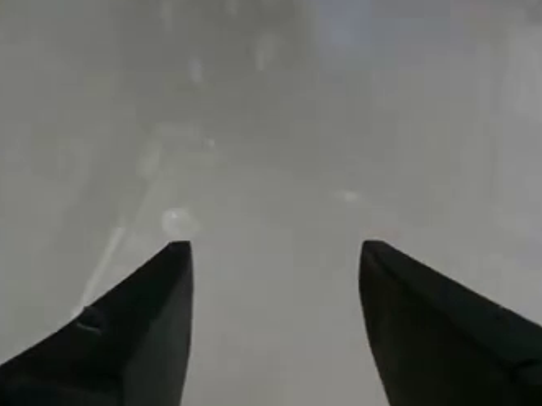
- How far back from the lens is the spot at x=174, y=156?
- 28.0 cm.
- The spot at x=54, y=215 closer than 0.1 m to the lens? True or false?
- False.
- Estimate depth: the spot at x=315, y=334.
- 26.4 cm.
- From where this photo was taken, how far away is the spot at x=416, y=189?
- 32.1 cm.
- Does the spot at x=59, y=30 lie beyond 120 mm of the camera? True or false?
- True.
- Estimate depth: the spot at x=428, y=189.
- 32.3 cm.
